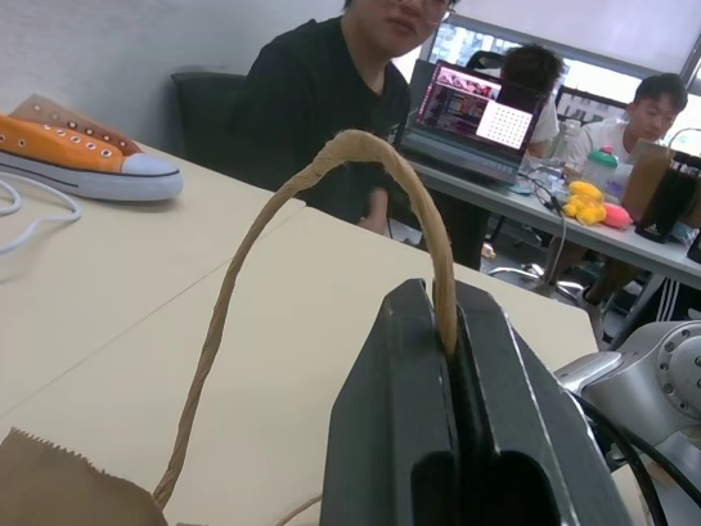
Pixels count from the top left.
[request] Quick one: depth of the spot at (x=439, y=100)? (Unit: millimeters) Number only.
[reply] 1457
[request] Please compare the spot at (x=106, y=167) and the spot at (x=624, y=241) and say which is nearer to the camera.
[reply] spot at (x=106, y=167)
[request] The spot at (x=651, y=432) vs the spot at (x=62, y=377): is the first one farther from the camera? Yes or no?
[reply] no
